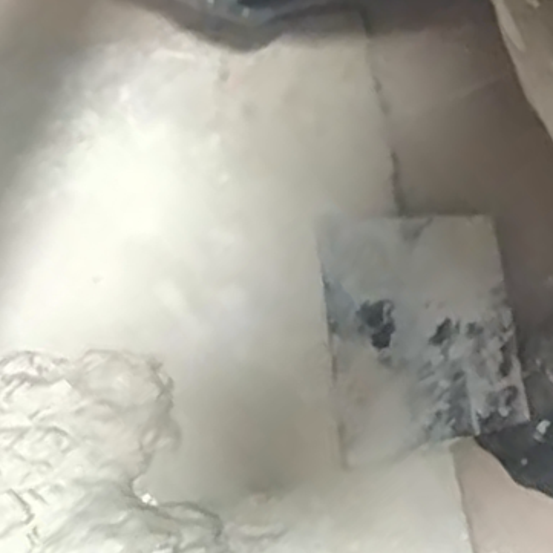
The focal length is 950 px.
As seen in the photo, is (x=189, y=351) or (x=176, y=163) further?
(x=176, y=163)

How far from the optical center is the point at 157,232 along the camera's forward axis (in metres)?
0.548

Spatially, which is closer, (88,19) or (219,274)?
(219,274)

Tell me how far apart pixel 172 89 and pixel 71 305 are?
14.9 centimetres

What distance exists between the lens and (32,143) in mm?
580

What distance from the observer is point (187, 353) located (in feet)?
1.683

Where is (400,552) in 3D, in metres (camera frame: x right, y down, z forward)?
(0.061, 0.136, 0.457)

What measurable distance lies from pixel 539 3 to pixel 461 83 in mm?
439

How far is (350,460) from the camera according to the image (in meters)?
0.478

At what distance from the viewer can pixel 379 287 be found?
1.698 ft

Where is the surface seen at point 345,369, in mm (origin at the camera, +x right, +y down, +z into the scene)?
(37, 50, 502)

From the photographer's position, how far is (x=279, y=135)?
1.865 ft

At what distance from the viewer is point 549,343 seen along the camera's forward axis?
1.564 feet

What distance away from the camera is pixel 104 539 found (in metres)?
0.442

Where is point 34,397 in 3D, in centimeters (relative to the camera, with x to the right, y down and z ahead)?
(-12.1, 6.1, 48.7)

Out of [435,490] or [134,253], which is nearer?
[435,490]

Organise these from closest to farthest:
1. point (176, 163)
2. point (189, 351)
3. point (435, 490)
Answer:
point (435, 490) < point (189, 351) < point (176, 163)

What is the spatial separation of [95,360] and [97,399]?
0.026m

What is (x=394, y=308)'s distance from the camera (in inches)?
20.14

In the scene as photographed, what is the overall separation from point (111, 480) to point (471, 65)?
32.6 cm

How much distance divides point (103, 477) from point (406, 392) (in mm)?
158

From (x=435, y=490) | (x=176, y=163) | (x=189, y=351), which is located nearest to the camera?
(x=435, y=490)

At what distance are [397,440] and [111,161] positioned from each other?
23.6 cm
